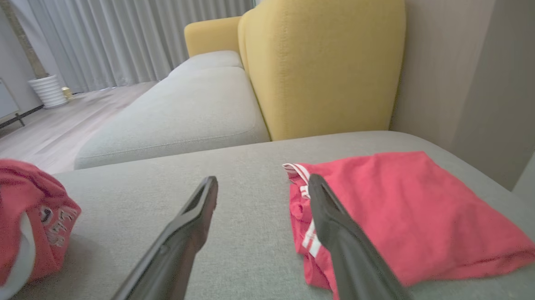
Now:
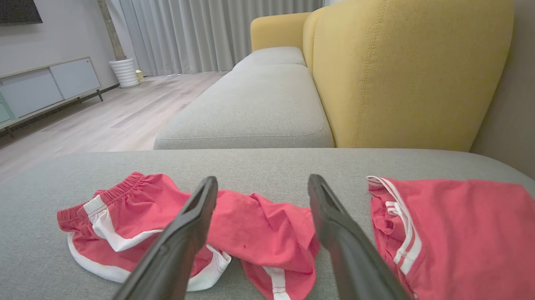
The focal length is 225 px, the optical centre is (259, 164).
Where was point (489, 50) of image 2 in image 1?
[387, 34]
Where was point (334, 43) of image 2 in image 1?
[257, 40]
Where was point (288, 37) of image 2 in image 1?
[224, 41]
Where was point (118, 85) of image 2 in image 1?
[42, 106]
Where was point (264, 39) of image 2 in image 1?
[200, 44]
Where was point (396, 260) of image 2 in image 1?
[305, 244]
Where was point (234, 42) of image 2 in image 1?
[170, 50]
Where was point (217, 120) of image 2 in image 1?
[144, 129]
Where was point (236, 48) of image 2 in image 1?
[174, 56]
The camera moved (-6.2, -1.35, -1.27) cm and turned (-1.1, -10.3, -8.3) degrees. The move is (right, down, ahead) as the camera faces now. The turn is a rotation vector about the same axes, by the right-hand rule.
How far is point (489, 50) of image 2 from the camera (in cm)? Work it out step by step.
Match in image 1: (387, 34)
Lens distortion: too large to triangulate
Estimated depth ~ 41.9 cm
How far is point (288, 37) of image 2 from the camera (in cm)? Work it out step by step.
Match in image 1: (224, 41)
Lens distortion: small
With the camera's turn undone = (224, 41) rotated by (1.1, 10.3, 8.3) degrees = (283, 35)
Disparity in x = 283 - 288 = -5 px, too small to triangulate
Estimated depth ~ 256.2 cm
